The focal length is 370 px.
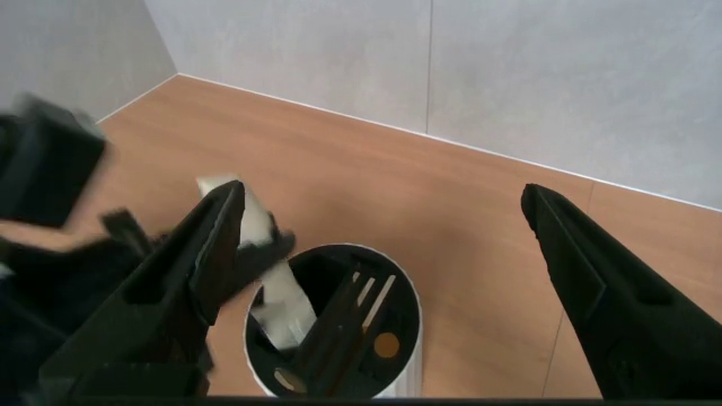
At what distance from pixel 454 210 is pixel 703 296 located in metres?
0.360

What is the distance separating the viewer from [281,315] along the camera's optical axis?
0.308m

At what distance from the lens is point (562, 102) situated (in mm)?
592

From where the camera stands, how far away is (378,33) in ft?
2.215

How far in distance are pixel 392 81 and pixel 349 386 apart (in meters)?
0.598

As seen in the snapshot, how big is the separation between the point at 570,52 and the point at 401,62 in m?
0.283

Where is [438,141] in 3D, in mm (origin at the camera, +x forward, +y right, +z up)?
(786, 167, 128)

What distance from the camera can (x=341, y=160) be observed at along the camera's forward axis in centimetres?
79.1

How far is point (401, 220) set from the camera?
657 mm

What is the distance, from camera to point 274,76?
35.71 inches

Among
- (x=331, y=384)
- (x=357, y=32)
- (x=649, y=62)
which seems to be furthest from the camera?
(x=357, y=32)

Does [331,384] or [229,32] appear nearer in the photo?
[331,384]

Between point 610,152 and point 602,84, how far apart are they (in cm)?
12.8

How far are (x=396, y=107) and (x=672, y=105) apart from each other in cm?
45.3

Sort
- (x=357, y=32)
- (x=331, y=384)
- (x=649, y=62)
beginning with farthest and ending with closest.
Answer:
(x=357, y=32) > (x=649, y=62) > (x=331, y=384)

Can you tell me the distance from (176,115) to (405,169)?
26.15 inches

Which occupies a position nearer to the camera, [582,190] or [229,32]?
[582,190]

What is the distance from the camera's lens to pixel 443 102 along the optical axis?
71.0 cm

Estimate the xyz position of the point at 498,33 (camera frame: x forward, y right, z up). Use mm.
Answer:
(569, 214, 260)

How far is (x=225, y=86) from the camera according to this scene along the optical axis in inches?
41.61

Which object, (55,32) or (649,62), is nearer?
(649,62)

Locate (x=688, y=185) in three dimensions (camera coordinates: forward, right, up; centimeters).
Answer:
(58.8, 52.6, 2.6)

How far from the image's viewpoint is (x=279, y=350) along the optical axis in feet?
1.016
